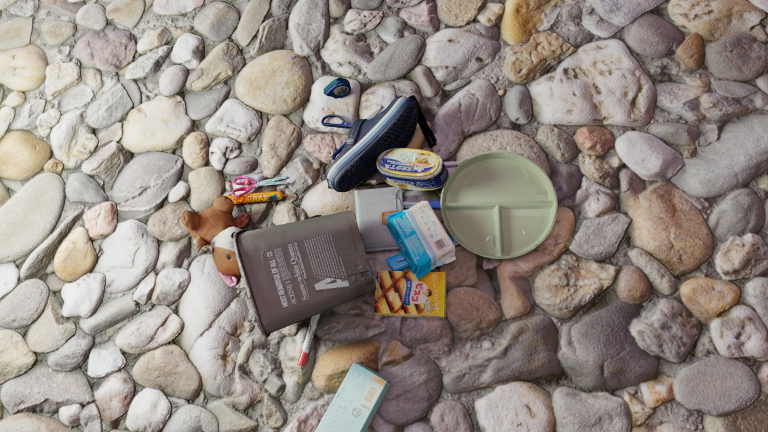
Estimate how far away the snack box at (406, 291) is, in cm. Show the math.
Edges: (375, 292), (446, 294)
Real size across the line of sight ≈ 14.0 cm
Apparent size = √((446 − 375)² + (294 − 292)²) = 71 px
Focal length ≈ 550 px
Depth = focal length × real size ÷ apparent size = 550 × 14.0 ÷ 71 = 108.5 cm
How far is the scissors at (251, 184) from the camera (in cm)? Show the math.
Edges: (230, 193), (289, 178)
Real size across the line of sight ≈ 13.5 cm
Apparent size = √((289 − 230)² + (193 − 178)²) = 61 px
Depth = focal length × real size ÷ apparent size = 550 × 13.5 ÷ 61 = 121.7 cm
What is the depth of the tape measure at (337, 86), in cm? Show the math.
Edges: (323, 88), (351, 88)
Real size across the line of sight ≈ 6.3 cm
Apparent size = 351 − 323 = 28 px
Depth = focal length × real size ÷ apparent size = 550 × 6.3 ÷ 28 = 123.8 cm
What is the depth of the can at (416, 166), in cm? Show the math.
Edges: (376, 165), (448, 173)
Real size across the line of sight ≈ 14.9 cm
Apparent size = √((448 − 376)² + (173 − 165)²) = 72 px
Depth = focal length × real size ÷ apparent size = 550 × 14.9 ÷ 72 = 113.8 cm
